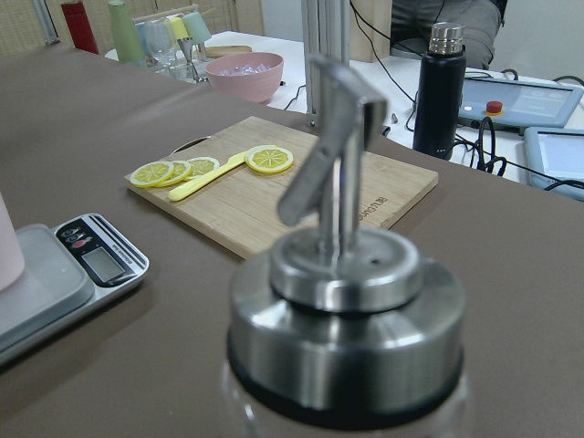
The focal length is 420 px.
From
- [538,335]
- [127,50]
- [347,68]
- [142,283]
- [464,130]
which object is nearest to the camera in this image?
[347,68]

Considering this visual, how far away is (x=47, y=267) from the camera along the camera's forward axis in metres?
0.384

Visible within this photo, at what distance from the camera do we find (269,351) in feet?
0.622

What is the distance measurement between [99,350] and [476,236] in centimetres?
36.7

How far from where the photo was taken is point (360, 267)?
19.0 cm

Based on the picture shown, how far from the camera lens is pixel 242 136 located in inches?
24.71

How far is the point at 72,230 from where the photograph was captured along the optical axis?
45.7cm

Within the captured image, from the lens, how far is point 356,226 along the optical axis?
0.640ft

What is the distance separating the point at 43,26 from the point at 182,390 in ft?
4.873

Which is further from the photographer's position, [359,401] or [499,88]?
[499,88]

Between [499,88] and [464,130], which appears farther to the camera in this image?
[499,88]

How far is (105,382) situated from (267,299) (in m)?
0.203

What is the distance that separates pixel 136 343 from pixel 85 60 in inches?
41.64

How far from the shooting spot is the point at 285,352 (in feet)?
0.609

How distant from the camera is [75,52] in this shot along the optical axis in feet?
4.086

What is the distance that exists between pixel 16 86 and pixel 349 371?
1.133 meters

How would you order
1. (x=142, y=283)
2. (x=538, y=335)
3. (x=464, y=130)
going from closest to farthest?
(x=538, y=335) < (x=142, y=283) < (x=464, y=130)

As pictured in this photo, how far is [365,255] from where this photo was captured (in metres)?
0.197

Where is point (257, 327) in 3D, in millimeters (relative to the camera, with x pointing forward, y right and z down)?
(192, -16, 50)

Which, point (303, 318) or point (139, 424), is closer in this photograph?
point (303, 318)

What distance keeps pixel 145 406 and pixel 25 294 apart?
0.491 ft

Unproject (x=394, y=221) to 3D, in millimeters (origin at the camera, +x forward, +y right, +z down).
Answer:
(450, 108, 4)

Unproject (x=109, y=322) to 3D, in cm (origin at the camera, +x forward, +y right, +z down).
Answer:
(37.5, -16.3, 9.3)
